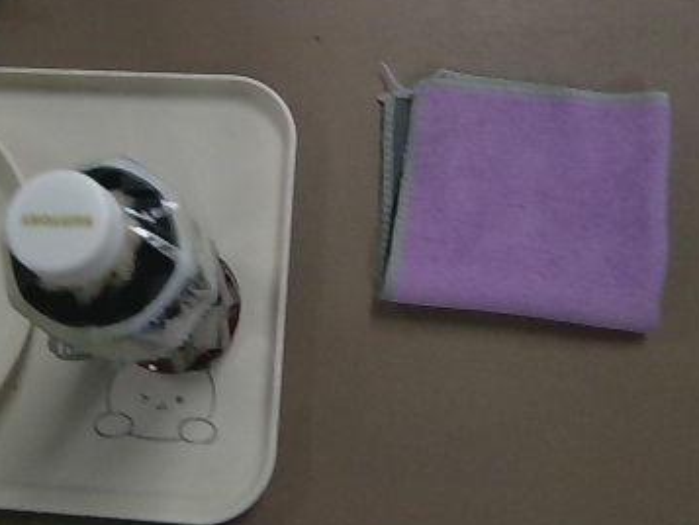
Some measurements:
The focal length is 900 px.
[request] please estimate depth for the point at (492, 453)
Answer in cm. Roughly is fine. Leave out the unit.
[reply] 44
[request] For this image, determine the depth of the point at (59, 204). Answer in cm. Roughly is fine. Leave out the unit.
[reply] 25
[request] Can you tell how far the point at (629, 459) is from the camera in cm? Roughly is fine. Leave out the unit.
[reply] 44
